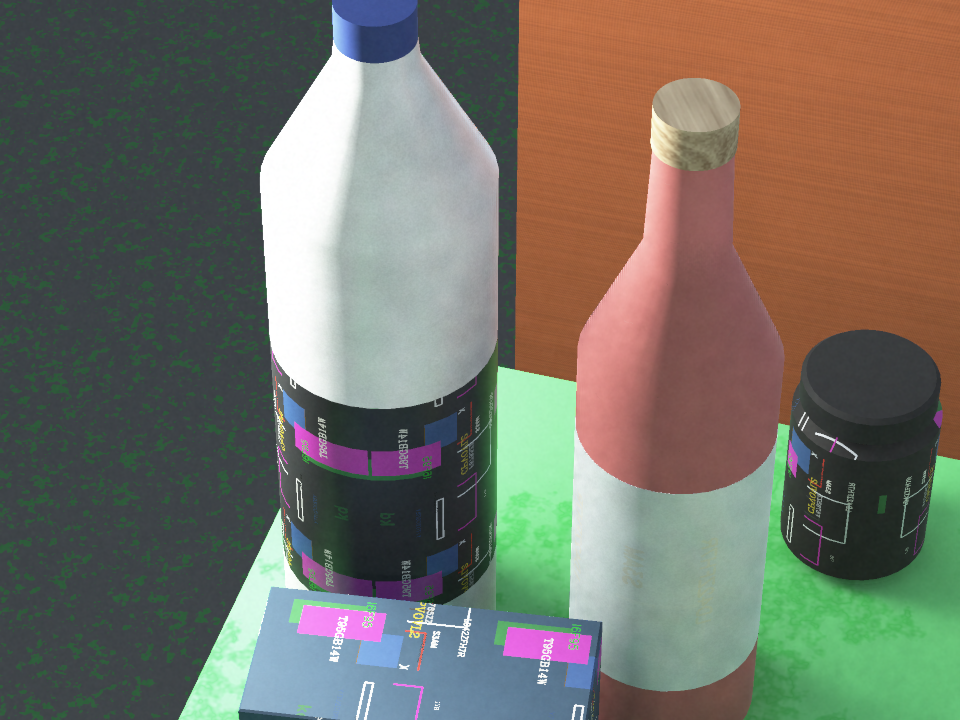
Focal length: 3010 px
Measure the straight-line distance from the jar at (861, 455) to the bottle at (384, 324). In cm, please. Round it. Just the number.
23
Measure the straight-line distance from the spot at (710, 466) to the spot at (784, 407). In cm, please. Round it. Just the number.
67
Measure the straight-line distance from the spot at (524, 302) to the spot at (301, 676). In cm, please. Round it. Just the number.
65
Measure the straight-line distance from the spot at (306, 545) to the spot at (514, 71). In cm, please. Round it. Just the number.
174
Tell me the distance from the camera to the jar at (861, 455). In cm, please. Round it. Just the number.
122
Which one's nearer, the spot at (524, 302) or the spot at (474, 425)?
spot at (474, 425)
